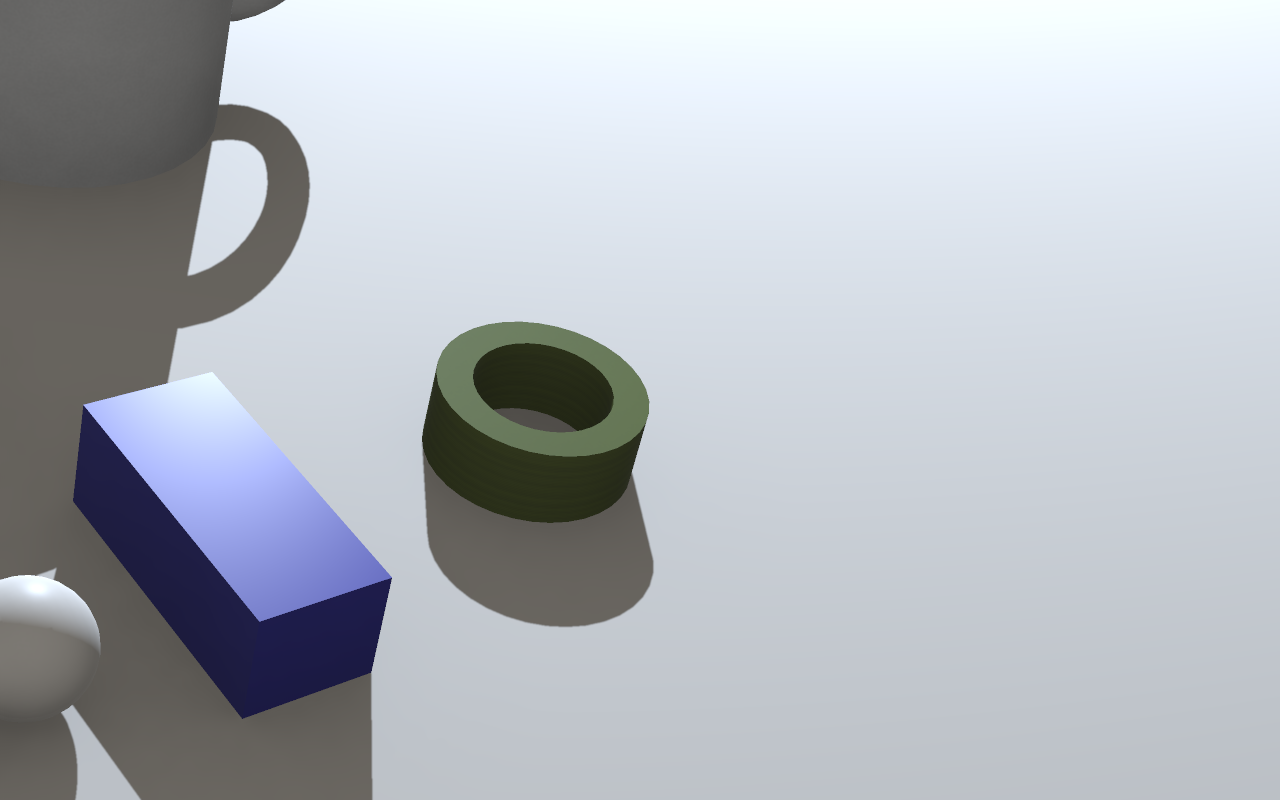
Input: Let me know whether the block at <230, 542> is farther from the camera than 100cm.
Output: No.
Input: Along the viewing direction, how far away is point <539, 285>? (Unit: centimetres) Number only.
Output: 58.8
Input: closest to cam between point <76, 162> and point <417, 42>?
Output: point <76, 162>
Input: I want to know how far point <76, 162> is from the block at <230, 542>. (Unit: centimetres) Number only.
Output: 16.0
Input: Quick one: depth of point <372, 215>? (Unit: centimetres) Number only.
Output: 59.6
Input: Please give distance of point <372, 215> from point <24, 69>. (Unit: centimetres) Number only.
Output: 9.3
